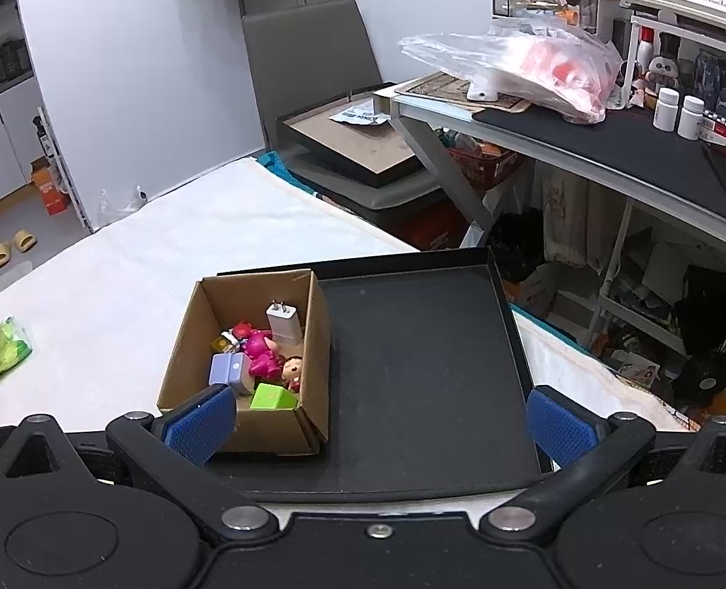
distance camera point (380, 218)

about 82.1 cm

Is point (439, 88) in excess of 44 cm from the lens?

yes

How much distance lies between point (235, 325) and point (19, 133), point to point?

about 252.9 cm

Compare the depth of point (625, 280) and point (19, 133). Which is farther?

point (19, 133)

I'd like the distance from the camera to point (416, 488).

about 40.3 cm

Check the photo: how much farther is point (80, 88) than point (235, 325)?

about 73.9 cm

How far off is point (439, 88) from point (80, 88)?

about 142.5 cm

